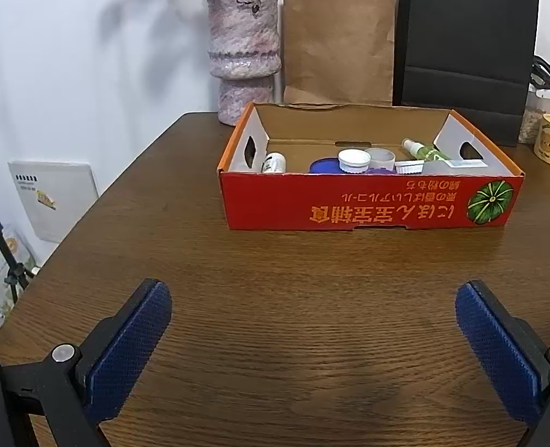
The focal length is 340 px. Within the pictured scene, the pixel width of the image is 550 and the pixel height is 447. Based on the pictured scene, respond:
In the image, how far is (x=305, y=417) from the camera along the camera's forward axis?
0.629 ft

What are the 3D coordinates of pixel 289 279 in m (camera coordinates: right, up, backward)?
(0.012, -0.049, -0.294)

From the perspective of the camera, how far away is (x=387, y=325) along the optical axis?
24.6cm

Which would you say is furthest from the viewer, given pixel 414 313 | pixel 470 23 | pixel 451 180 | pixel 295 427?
pixel 470 23

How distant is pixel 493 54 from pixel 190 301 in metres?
0.582

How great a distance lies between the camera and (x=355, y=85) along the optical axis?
54.5 cm

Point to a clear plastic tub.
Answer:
[382, 158]

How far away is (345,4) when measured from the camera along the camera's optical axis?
47.7cm

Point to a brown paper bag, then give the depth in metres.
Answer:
(338, 46), 0.518 metres

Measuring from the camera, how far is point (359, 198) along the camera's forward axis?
31.5 centimetres

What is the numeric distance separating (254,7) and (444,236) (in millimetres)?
430

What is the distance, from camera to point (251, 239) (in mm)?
339

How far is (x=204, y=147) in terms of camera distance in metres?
0.525

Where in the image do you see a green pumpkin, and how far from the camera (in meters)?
(490, 203), 0.311 meters

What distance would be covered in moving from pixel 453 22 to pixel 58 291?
25.68 inches

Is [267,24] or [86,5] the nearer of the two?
[267,24]

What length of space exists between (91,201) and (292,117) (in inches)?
27.88

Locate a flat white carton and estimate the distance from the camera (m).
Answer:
(457,165), 0.315 m

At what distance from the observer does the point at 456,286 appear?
26.9 centimetres

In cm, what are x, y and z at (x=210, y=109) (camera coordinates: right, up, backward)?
(-14.1, 24.1, -68.7)

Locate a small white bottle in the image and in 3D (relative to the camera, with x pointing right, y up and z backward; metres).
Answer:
(274, 162), at (-0.001, 0.074, -0.410)

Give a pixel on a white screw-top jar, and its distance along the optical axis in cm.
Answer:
(353, 161), 39.5 cm

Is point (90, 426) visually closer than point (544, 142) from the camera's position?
Yes
